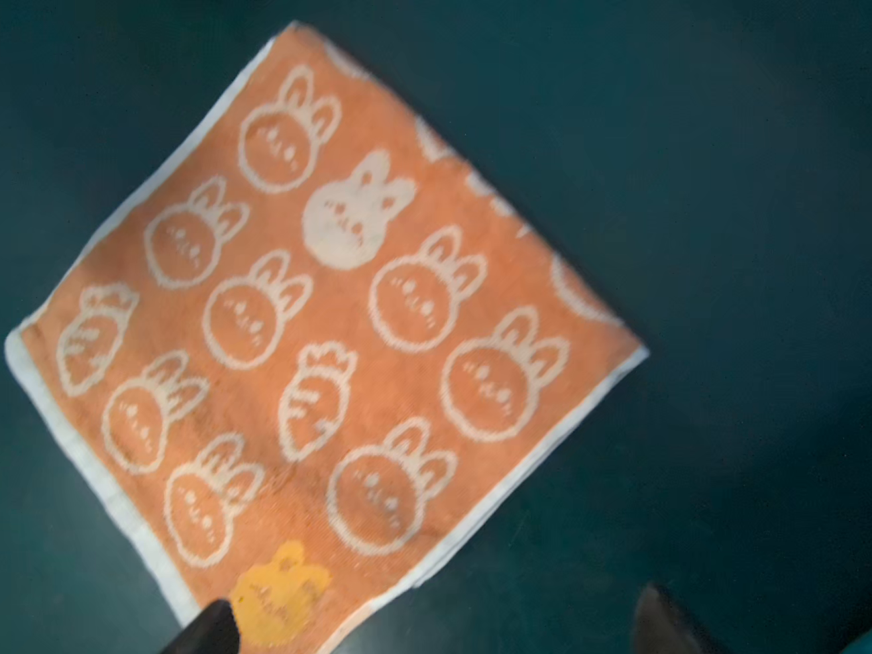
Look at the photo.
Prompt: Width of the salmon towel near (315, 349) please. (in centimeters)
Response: 26.6 cm

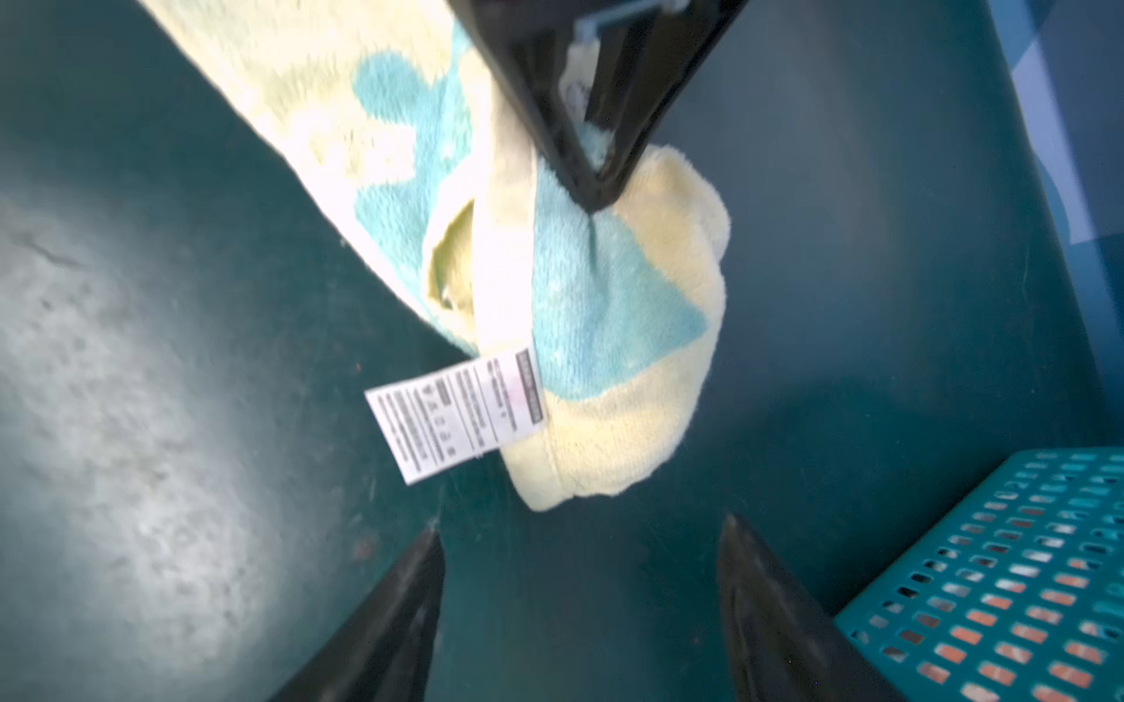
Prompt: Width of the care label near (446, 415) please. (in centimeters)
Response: 2.8 cm

